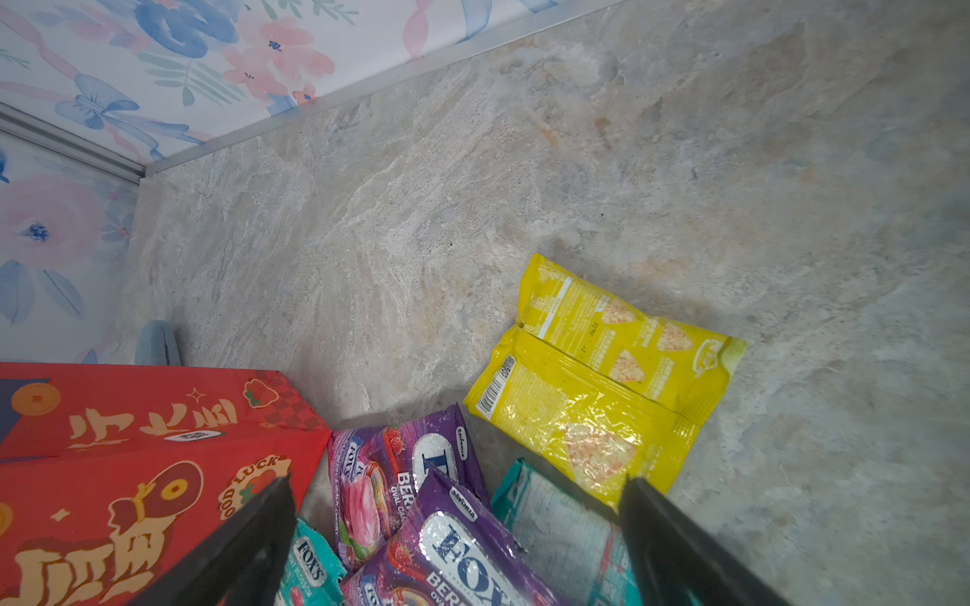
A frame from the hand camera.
Looking through the wrist camera, on which side of the gripper would you find the green packet at [574, 546]: left or right? -> right
If the image were displayed upside down on a monitor, which of the yellow packet at [668, 358] or the green packet at [574, 546] would a viewer see further up the screen? -> the green packet
If a caption for this image read 'the yellow packet at [668, 358] is on the right, the purple packet at [382, 459] is on the left', would the caption contain an error? -> no
In this photo, which way should my eyes move to go from the yellow packet at [668, 358] to the purple packet at [382, 459], right or left? -> left
